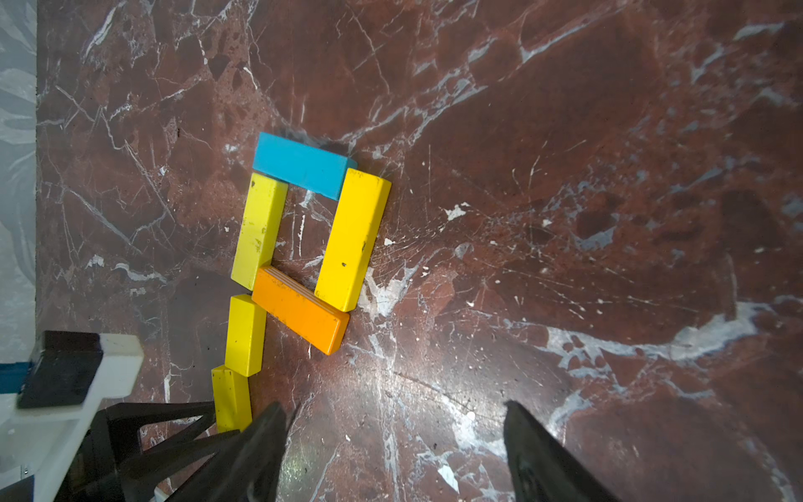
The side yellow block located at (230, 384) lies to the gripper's left.
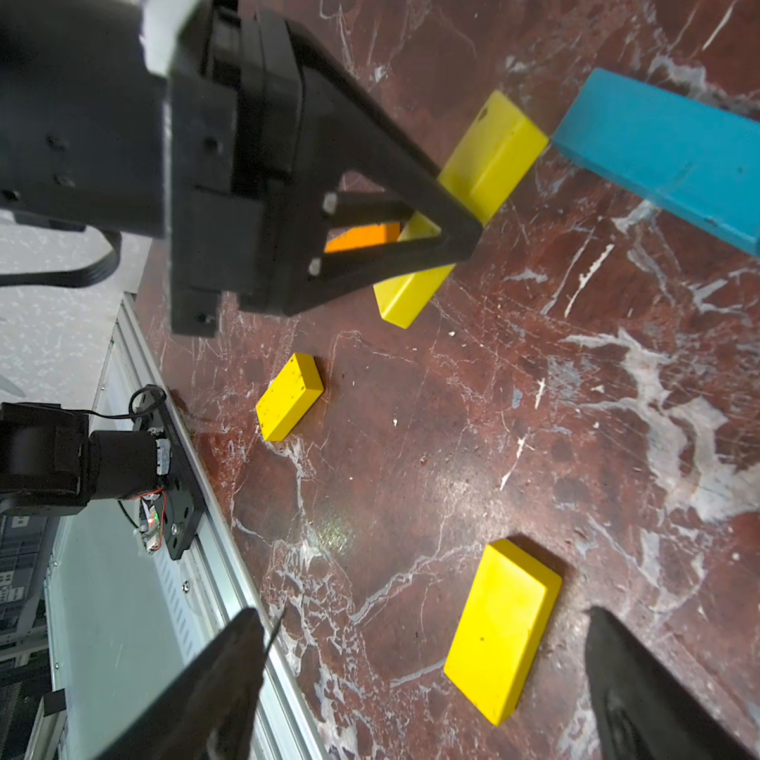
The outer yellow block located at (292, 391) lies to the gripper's left.
